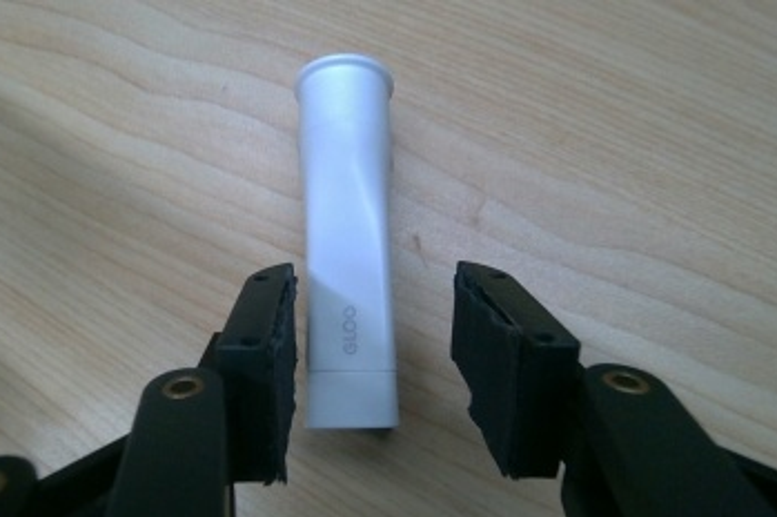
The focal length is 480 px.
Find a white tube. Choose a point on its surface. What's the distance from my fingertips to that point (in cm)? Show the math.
Where the fingertips would meet: pixel (373, 304), depth: about 11.2 cm
White tube: pixel (343, 83), depth: about 11.8 cm
Ahead = object depth - fingertip depth = 11.8 - 11.2 = 0.6 cm
Right of the fingertips: about -0.7 cm
Down from the fingertips: about -5.4 cm
Straight-line distance = sqrt(ahead^2 + right^2 + down^2) = sqrt(0.6^2 + (-0.7)^2 + (-5.4)^2) = 5.5 cm
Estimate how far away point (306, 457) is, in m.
0.116
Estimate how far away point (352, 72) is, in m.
0.119
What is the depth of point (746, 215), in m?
0.132
